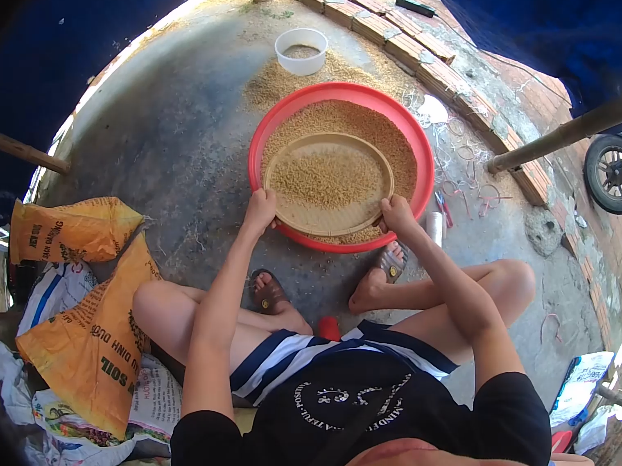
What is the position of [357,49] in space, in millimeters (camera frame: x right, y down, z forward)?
(159, -714, 778)

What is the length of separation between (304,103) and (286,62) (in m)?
0.252

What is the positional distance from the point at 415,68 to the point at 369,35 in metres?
0.235

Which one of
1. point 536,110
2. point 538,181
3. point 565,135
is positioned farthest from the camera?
point 536,110

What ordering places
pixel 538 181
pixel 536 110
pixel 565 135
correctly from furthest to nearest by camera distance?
pixel 536 110 → pixel 538 181 → pixel 565 135

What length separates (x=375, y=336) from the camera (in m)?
0.473

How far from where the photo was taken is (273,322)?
545 millimetres

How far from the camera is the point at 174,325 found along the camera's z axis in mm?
341

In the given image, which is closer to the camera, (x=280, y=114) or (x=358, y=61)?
(x=280, y=114)

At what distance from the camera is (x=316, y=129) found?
66.3 centimetres

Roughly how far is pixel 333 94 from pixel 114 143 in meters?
0.921

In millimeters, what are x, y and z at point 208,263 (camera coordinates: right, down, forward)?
(-300, 88, 688)

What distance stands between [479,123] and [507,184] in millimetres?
245

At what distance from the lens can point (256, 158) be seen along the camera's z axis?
1.961ft

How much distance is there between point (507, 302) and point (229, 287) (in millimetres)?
472

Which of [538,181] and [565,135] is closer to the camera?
[565,135]

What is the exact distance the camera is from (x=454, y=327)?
36.8cm

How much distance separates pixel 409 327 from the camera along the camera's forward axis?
1.425 ft

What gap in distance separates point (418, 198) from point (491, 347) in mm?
406

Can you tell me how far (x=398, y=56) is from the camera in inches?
28.88

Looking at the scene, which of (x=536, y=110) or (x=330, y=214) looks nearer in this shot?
(x=330, y=214)

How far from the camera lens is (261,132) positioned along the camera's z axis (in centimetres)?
59.7

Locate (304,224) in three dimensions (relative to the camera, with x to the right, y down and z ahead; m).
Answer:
(-0.013, -0.016, 0.483)
